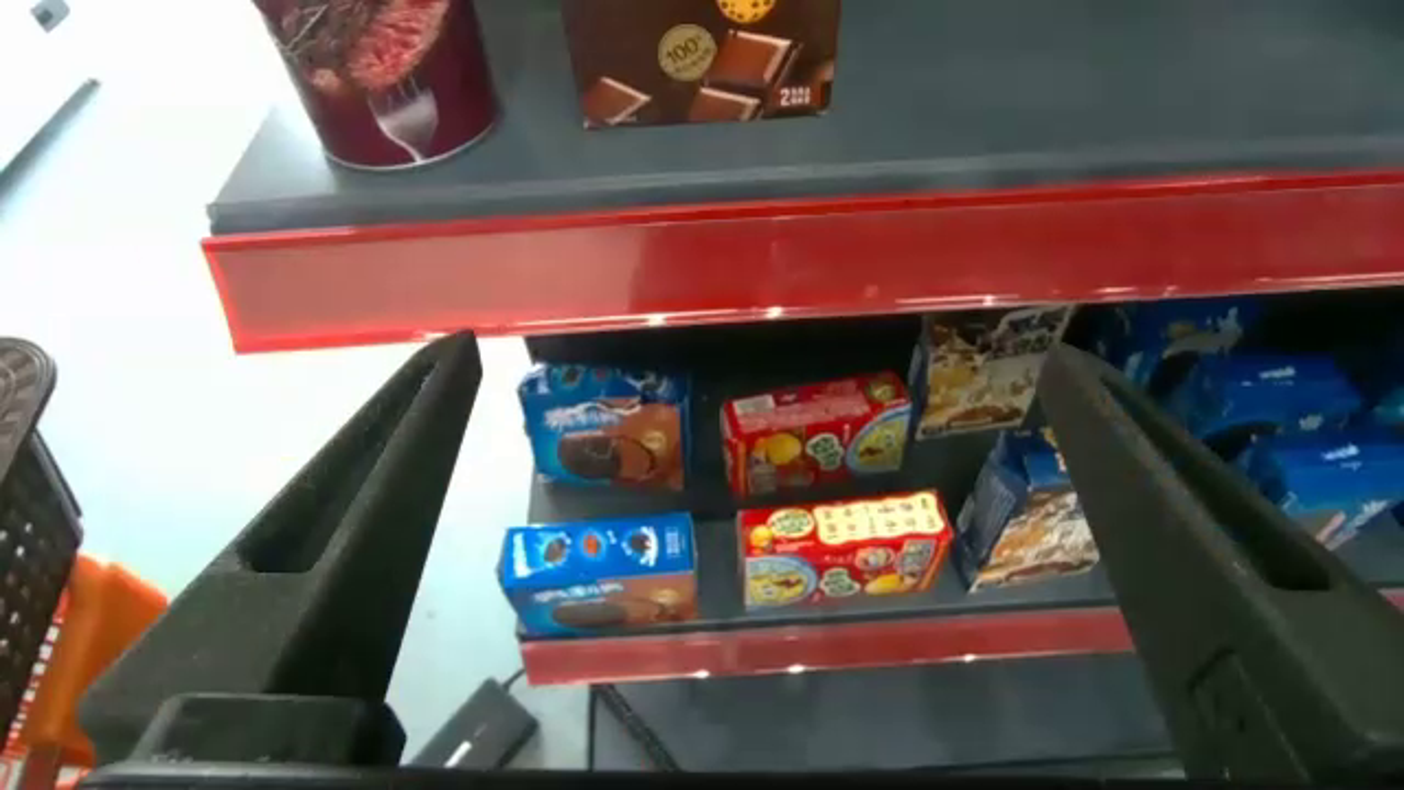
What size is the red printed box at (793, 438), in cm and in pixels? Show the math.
Real size ≈ 15.2 cm
Opposite edges: (725, 451), (908, 417)
Size in pixels = √((908 − 725)² + (451 − 417)²) = 186 px
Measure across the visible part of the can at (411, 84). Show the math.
Real size ≈ 6.2 cm
Opposite edges: (297, 84), (490, 84)
Size in pixels = 490 − 297 = 193 px
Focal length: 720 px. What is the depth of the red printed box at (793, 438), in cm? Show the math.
Distance = focal length × real size ÷ size in pixels = 720 × 15.2 ÷ 186 = 58.8 cm
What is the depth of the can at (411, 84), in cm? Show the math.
Distance = focal length × real size ÷ size in pixels = 720 × 6.2 ÷ 193 = 23.1 cm
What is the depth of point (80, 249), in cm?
170.0
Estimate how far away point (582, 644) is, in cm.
55.8
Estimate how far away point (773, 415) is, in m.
0.580
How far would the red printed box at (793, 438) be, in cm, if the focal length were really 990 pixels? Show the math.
Distance = focal length × real size ÷ size in pixels = 990 × 15.2 ÷ 186 = 80.9 cm
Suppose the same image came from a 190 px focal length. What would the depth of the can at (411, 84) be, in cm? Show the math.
Distance = focal length × real size ÷ size in pixels = 190 × 6.2 ÷ 193 = 6.1 cm
